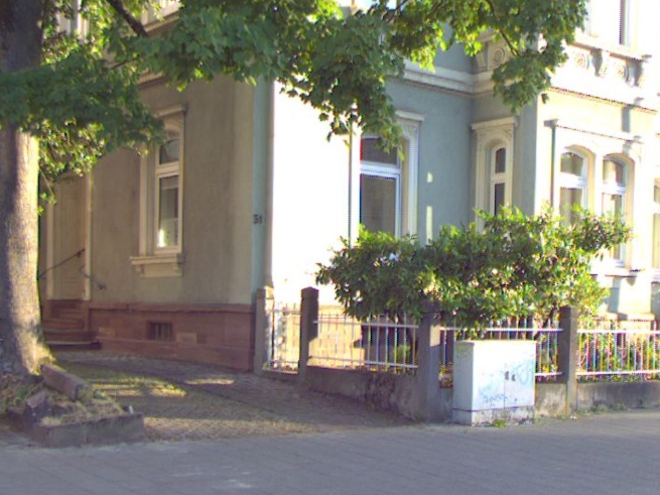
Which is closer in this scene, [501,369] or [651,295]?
[501,369]

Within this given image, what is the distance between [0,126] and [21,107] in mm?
1489

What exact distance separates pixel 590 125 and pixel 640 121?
1.54 meters

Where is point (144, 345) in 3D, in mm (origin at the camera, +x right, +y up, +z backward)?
(-3164, -1605, -16883)

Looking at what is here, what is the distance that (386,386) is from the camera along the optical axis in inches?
480

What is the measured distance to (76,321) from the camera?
61.2ft

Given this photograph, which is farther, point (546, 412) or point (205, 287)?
point (205, 287)

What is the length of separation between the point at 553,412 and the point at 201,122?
23.3 feet

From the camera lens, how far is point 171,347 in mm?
16207

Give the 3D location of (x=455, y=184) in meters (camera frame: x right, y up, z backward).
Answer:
(2.13, 1.01, -17.24)

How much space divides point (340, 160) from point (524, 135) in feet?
10.7

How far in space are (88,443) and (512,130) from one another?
10178mm

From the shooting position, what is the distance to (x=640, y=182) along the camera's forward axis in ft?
60.4

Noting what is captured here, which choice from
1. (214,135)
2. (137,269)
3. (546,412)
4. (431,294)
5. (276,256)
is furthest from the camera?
(137,269)

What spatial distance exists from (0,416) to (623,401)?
839 cm

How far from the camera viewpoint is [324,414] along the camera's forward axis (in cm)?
1140

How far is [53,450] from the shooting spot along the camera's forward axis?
8.49 metres

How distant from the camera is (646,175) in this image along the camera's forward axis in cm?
1853

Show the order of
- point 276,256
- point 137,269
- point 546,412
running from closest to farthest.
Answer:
point 546,412 → point 276,256 → point 137,269

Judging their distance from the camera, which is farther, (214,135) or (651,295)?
(651,295)

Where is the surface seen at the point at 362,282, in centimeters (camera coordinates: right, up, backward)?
(40, -44, -1260)

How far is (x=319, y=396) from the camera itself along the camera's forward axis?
12.5 m

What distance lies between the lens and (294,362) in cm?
1420
